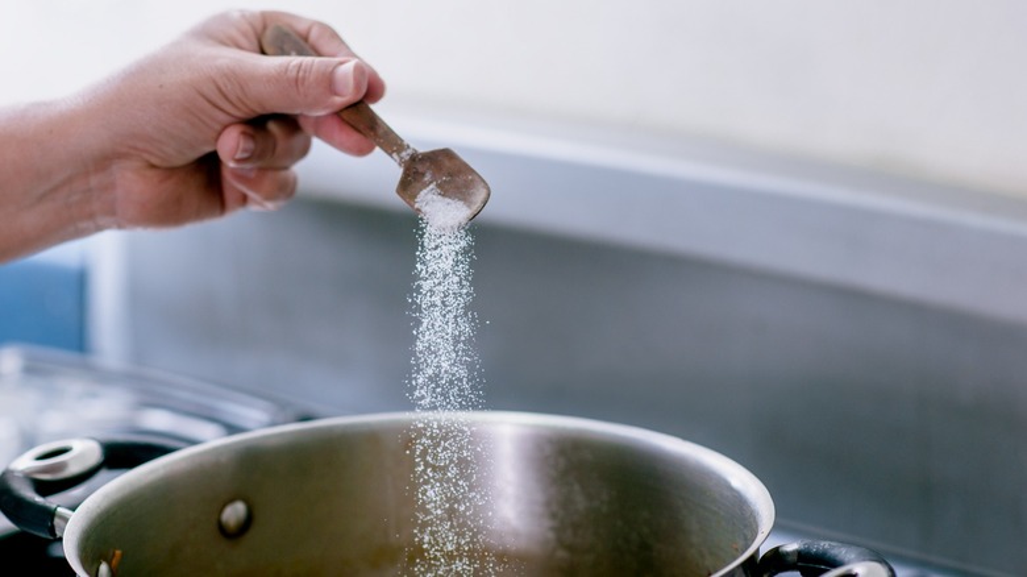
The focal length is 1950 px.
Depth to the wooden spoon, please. 847 mm
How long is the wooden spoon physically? 120 mm
